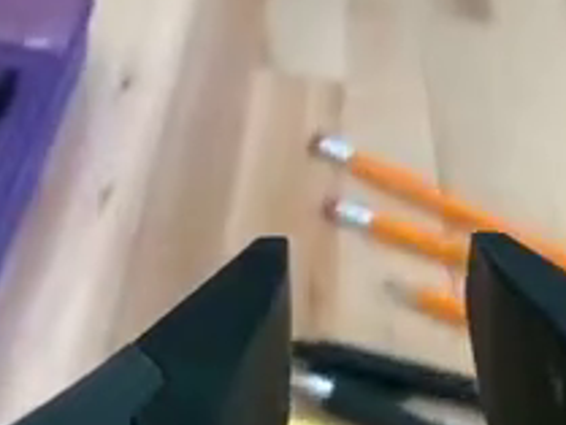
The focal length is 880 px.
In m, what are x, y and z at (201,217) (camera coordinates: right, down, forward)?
(-0.031, 0.001, 0.344)

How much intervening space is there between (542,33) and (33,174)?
30.4 cm

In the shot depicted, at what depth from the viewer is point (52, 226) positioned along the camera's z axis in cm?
33.1

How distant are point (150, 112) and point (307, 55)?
9.4 centimetres

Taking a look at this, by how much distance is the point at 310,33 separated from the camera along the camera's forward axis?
454 mm

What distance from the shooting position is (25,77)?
1.257ft

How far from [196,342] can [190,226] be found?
0.266 metres

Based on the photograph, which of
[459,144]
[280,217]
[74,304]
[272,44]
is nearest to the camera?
[74,304]

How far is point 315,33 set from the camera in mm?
455

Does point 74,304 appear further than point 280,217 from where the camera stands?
No

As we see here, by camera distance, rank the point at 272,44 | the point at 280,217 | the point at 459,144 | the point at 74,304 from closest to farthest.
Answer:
1. the point at 74,304
2. the point at 280,217
3. the point at 459,144
4. the point at 272,44

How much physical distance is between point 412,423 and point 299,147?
0.474ft

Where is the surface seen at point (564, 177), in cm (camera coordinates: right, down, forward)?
(12.8, -1.6, 39.7)

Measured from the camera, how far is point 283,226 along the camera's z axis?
1.144 ft

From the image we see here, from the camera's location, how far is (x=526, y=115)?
0.428 metres

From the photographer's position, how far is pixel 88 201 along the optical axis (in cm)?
34.3

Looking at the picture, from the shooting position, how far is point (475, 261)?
0.105 metres

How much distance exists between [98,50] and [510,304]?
355 millimetres

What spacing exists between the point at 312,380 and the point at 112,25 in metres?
0.224

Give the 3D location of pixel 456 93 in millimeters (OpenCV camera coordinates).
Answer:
(87, -60, 434)

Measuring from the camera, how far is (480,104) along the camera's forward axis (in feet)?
1.407

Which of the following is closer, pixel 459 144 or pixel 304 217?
pixel 304 217

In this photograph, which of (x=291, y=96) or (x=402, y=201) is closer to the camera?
(x=402, y=201)
